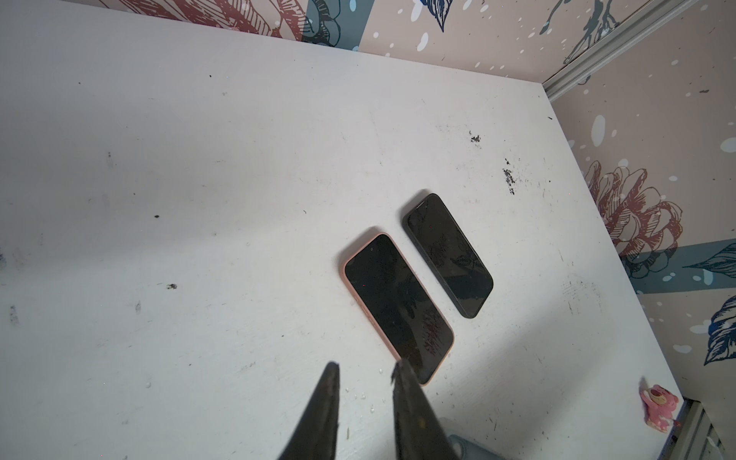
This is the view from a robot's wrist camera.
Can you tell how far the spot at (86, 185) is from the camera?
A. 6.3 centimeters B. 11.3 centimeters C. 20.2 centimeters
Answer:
C.
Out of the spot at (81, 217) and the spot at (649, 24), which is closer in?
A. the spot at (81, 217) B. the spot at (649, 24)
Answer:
A.
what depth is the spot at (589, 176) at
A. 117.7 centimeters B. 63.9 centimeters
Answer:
B.
